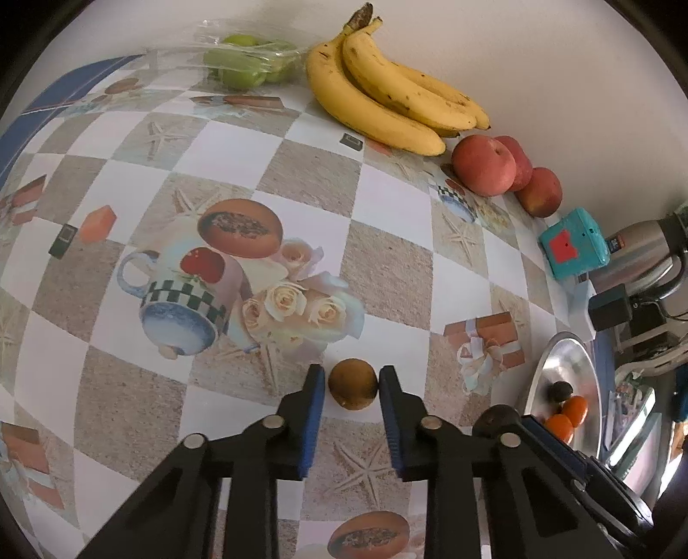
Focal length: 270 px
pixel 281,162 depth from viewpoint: 6.5 inches
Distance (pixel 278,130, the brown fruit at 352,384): 7.7 inches
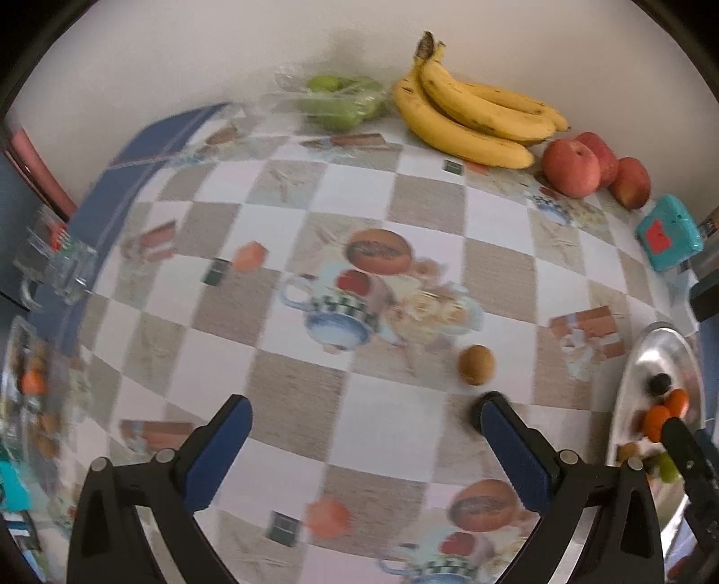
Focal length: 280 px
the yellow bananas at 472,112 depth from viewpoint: 8.0 inches
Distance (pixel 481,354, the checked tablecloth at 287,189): 8.4 inches
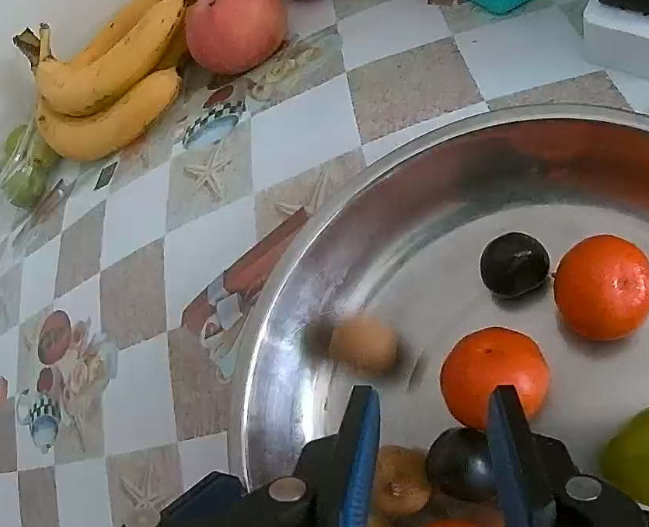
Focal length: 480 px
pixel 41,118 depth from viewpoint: 14.4 inches
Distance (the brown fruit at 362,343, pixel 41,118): 14.5 inches
